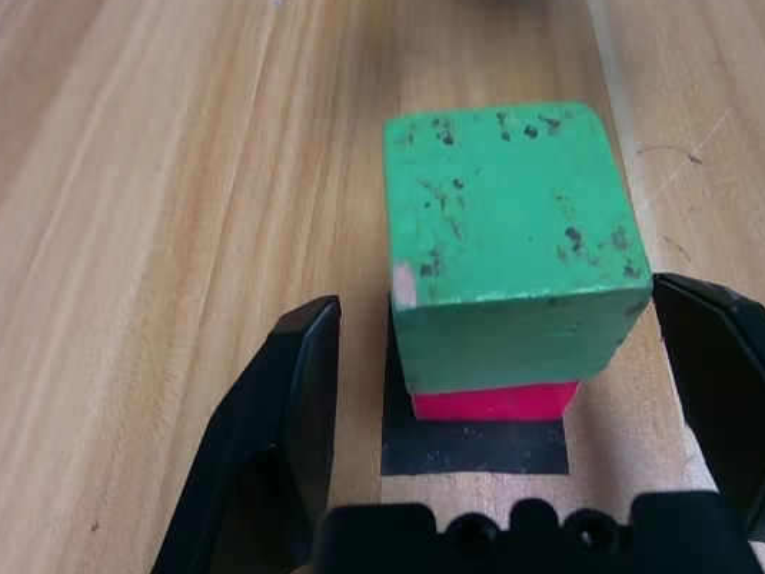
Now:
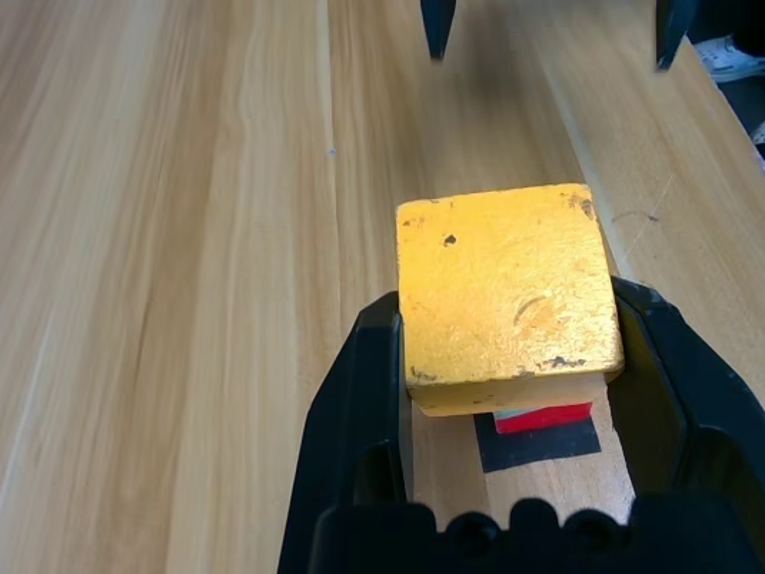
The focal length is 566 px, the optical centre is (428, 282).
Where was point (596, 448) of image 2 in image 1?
[563, 468]
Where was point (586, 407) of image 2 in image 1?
[564, 396]
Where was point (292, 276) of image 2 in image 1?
[174, 145]
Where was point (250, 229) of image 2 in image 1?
[136, 75]
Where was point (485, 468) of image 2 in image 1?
[384, 470]
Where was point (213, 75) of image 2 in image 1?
out of view
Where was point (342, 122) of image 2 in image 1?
out of view
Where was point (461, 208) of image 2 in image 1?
moved
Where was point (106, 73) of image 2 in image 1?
out of view
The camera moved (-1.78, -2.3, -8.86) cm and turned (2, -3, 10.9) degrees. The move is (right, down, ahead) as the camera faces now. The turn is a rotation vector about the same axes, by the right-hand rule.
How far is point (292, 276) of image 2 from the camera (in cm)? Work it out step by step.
Same point in image 1: (174, 145)
Lens distortion: small
Corrected for the turn = (174, 145) rotated by (-2, 3, -10.9) degrees = (191, 215)
Shift in x = 191 - 292 = -101 px
Pixels from centre = 191 - 428 = -237 px
Depth = (focal length × move right - pixels from centre × move ahead) / shift = (566 × (-1.78) - (-237) × (-8.86)) / (-101) = (-1007.48 - 2099.82) / (-101) = -3107.3 / (-101) = 30.8 cm
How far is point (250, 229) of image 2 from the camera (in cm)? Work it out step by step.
Same point in image 1: (136, 75)
Lens distortion: small
Corrected for the turn = (136, 75) rotated by (-2, 3, -10.9) degrees = (145, 156)
Shift in x = 145 - 250 = -105 px
Pixels from centre = 145 - 428 = -283 px
Depth = (focal length × move right - pixels from centre × move ahead) / shift = (566 × (-1.78) - (-283) × (-8.86)) / (-105) = (-1007.48 - 2507.38) / (-105) = -3514.86 / (-105) = 33.5 cm
